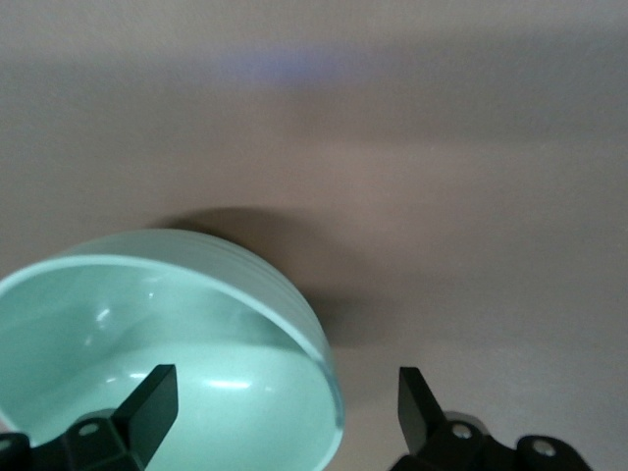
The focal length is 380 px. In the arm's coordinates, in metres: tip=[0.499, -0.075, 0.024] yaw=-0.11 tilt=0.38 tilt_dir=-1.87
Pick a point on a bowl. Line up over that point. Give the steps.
Bowl: pixel (125, 303)
Where the gripper would land: (294, 354)
Gap right in the picture ~ -0.079 m
Gap up in the picture ~ 0.020 m
Picture right, in the arm's axes = (cos(yaw), sin(yaw)) = (cos(-0.11), sin(-0.11)) = (0.994, -0.110)
Picture up, in the arm's axes = (-sin(yaw), cos(yaw)) = (0.110, 0.994)
Move = gap right * picture right + gap up * picture up = -0.079 * (0.994, -0.110) + 0.020 * (0.110, 0.994) = (-0.076, 0.029) m
New position = tip + move = (0.499, -0.075) + (-0.076, 0.029) = (0.423, -0.046) m
Length of the move = sqrt((-0.076)**2 + 0.029**2) = 0.081 m
Lined up before the move (within 0.02 m)? 0.081 >= 0.02, so no
